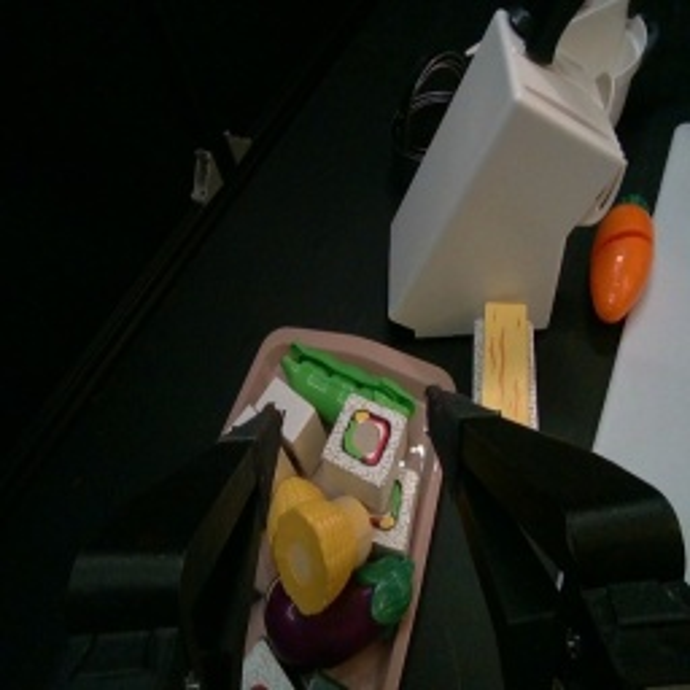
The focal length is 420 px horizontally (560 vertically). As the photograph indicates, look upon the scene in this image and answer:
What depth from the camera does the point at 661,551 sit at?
0.07 metres

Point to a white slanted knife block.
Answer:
[505, 184]

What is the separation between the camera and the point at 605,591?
7.1 cm

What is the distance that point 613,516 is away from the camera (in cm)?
7.3

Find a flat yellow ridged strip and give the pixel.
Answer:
[505,362]

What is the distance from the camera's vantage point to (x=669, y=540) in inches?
2.82

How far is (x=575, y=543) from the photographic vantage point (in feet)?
0.23

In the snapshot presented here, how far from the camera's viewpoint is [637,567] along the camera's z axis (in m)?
0.07

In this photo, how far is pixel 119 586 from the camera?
6.9cm

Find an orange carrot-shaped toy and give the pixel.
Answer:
[623,260]

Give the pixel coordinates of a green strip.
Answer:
(330, 381)
